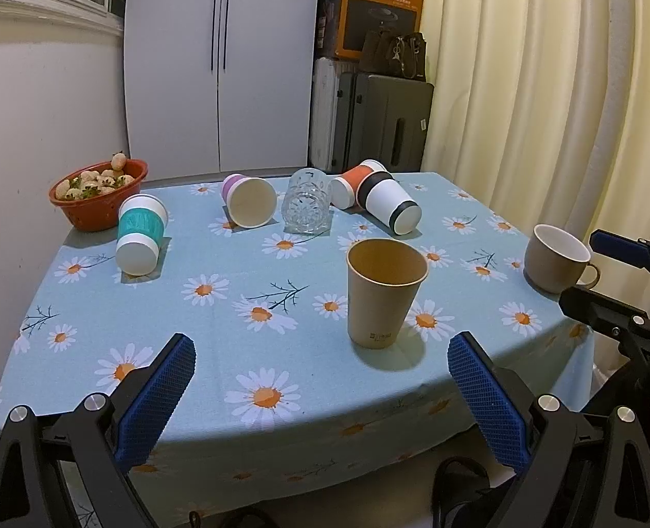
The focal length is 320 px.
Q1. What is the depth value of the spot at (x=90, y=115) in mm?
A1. Depth: 906 millimetres.

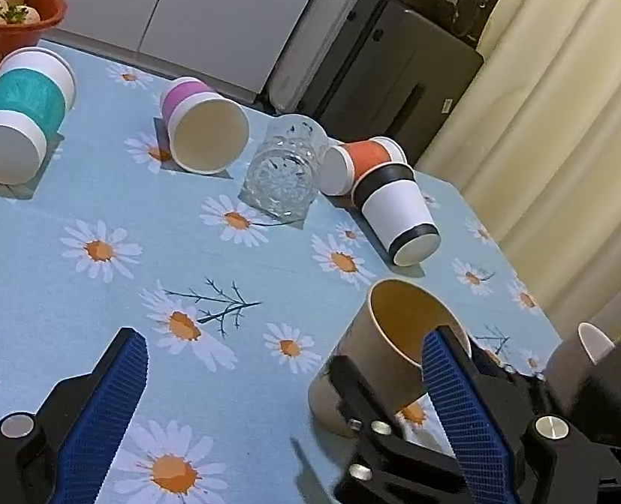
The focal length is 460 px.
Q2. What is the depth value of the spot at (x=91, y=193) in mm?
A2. Depth: 322 millimetres.

